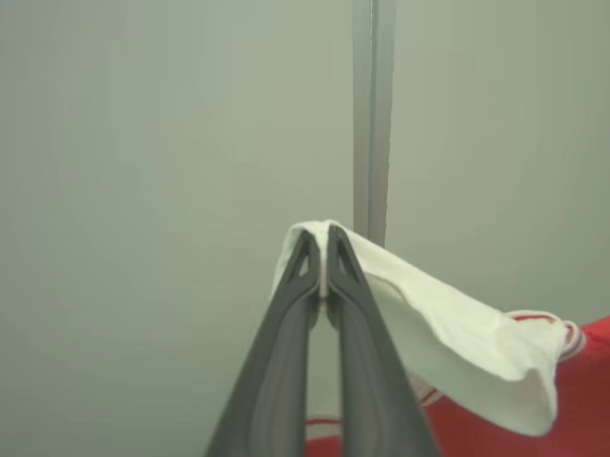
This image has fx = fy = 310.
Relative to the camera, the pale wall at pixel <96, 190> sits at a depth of 49.6 cm.
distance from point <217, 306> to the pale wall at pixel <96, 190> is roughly 29.5 cm
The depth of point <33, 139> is 45.3 cm.
